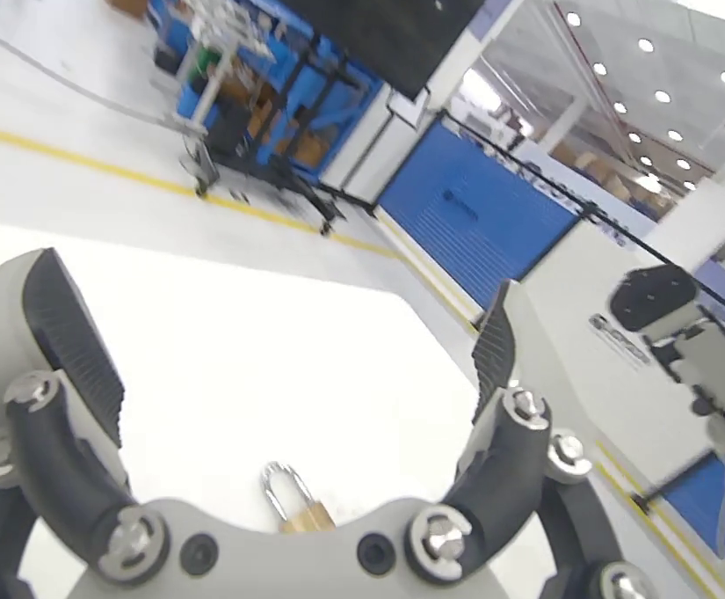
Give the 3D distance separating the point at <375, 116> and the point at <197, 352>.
Around 2964 mm.
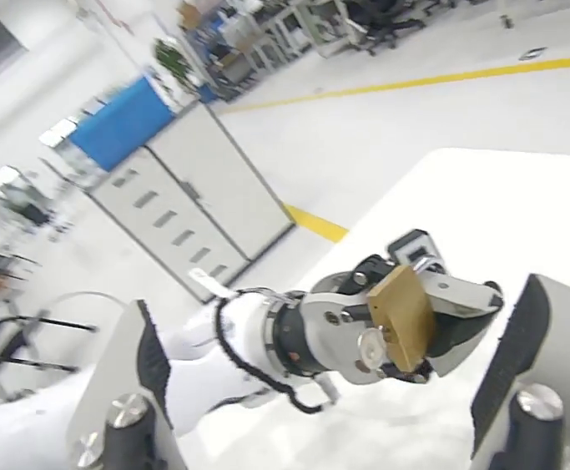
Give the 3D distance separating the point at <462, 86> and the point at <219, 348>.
Around 2942 mm.
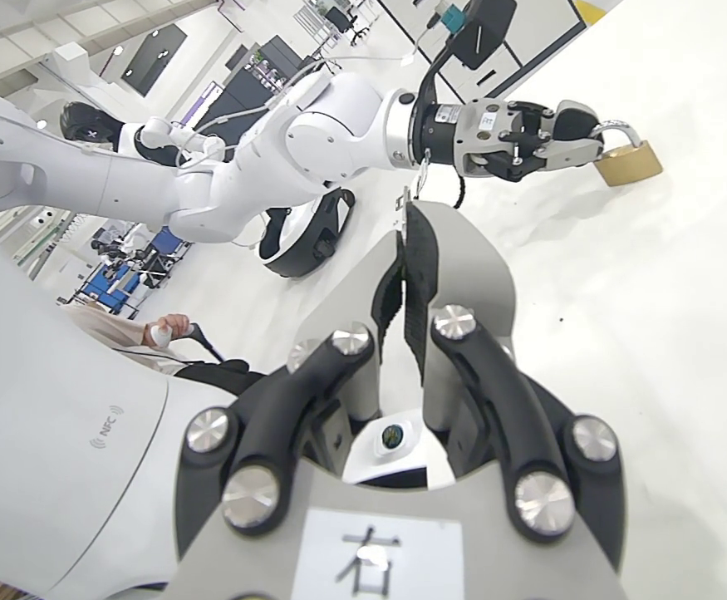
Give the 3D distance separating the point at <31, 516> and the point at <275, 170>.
Around 366 mm.
